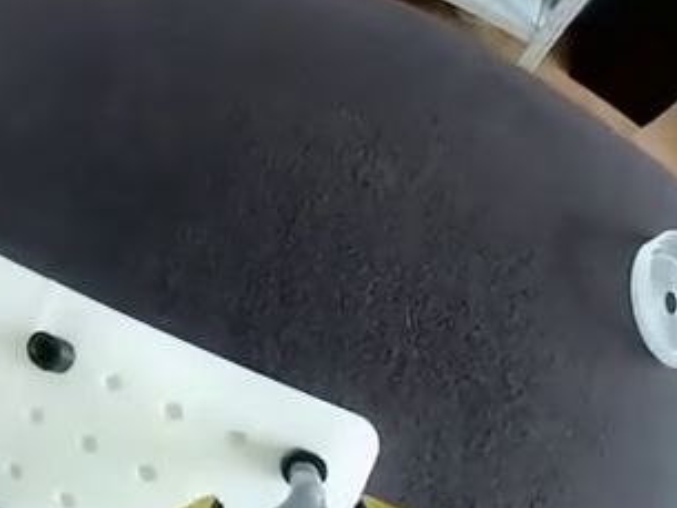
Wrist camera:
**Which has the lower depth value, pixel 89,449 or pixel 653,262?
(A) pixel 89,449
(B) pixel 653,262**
(A) pixel 89,449

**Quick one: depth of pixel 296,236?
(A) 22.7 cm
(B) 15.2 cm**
(B) 15.2 cm

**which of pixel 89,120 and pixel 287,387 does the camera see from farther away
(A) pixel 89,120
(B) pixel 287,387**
(A) pixel 89,120

